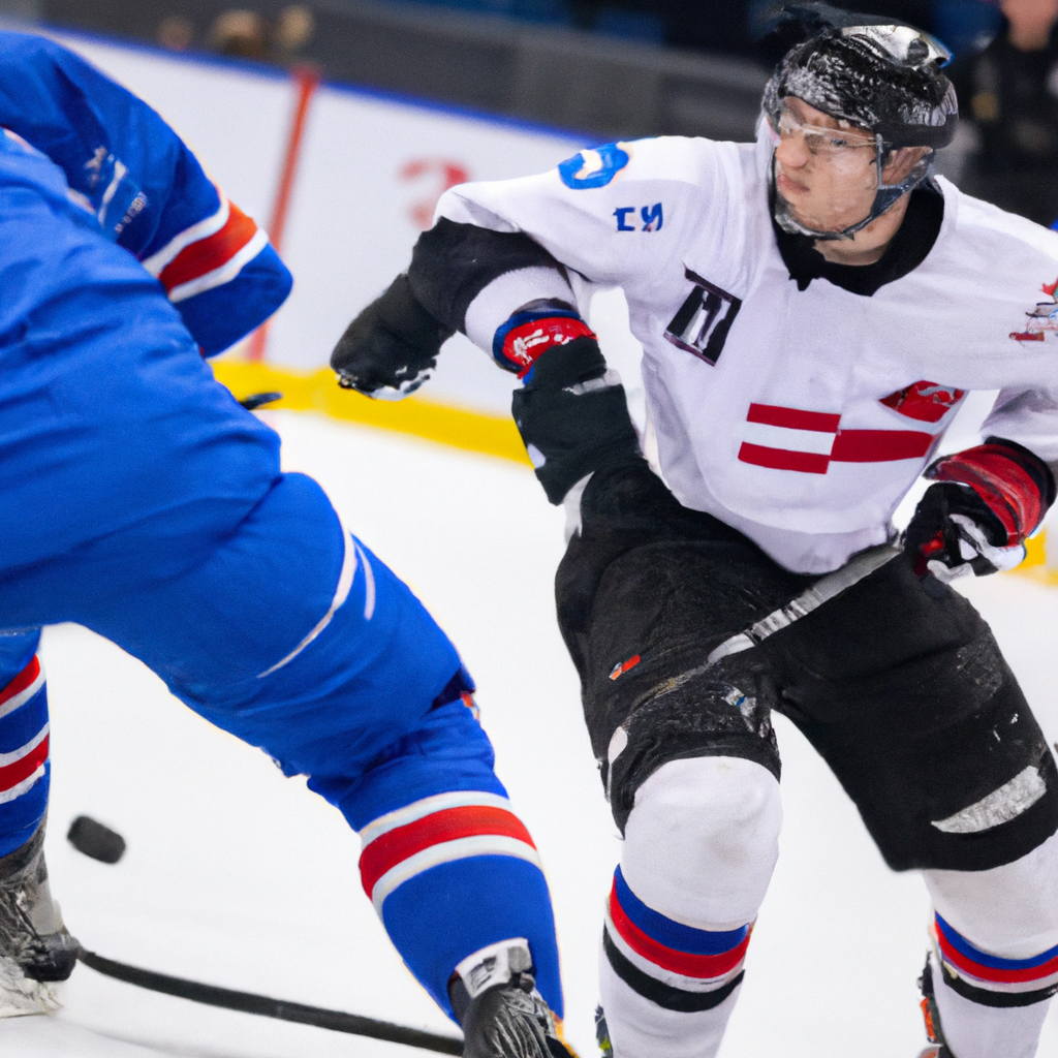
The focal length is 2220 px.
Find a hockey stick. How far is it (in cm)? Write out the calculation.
Location: (807, 601)
Opposite edges: (706, 664), (898, 548)
Span in pixels = √((898 - 706)² + (664 - 548)²) = 224 px
Physical span ≈ 32.2 cm
Distance from the camera = focal length · physical span / span in pixels = 2220 · 32.2 / 224 = 319.1 cm
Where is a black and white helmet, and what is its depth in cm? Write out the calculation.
Location: (871, 96)
Opposite edges: (843, 11), (900, 195)
Span in pixels = √((900 - 843)² + (195 - 11)²) = 193 px
Physical span ≈ 26.1 cm
Distance from the camera = focal length · physical span / span in pixels = 2220 · 26.1 / 193 = 300.2 cm
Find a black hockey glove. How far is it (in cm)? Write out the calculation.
Location: (572, 416)
Opposite edges: (564, 497), (570, 341)
Span in pixels = √((570 - 564)² + (497 - 341)²) = 156 px
Physical span ≈ 21.3 cm
Distance from the camera = focal length · physical span / span in pixels = 2220 · 21.3 / 156 = 303.1 cm
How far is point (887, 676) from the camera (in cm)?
315.3
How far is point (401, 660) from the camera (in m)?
2.800
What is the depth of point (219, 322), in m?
3.060
